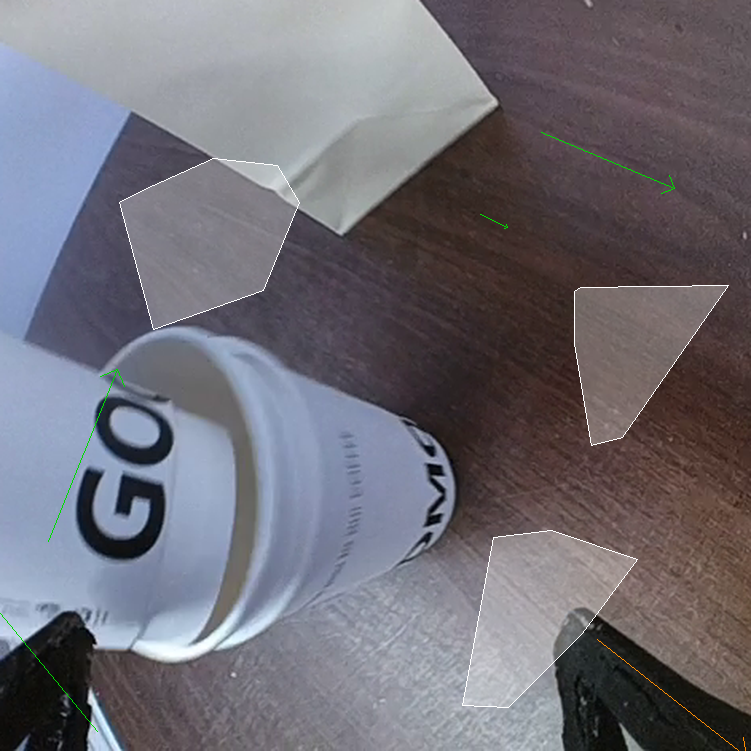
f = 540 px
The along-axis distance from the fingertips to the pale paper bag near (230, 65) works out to 0.160 m.
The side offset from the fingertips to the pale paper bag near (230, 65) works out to 0.037 m left.
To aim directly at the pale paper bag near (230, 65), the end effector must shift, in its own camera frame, up.
